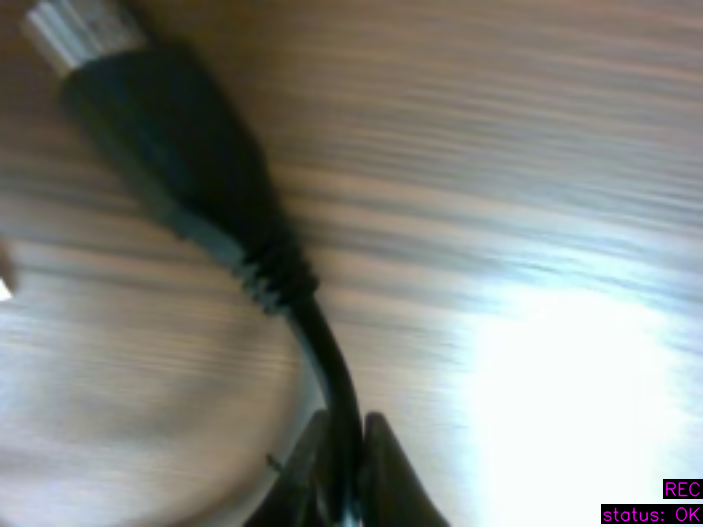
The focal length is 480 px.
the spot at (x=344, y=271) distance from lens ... 119 mm.
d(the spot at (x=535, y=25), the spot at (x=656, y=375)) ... 100 mm.
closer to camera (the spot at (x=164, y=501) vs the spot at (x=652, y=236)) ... The spot at (x=652, y=236).
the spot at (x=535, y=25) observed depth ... 91 mm.
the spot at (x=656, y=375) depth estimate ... 130 mm.
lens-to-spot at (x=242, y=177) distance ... 96 mm.
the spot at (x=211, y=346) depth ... 131 mm.
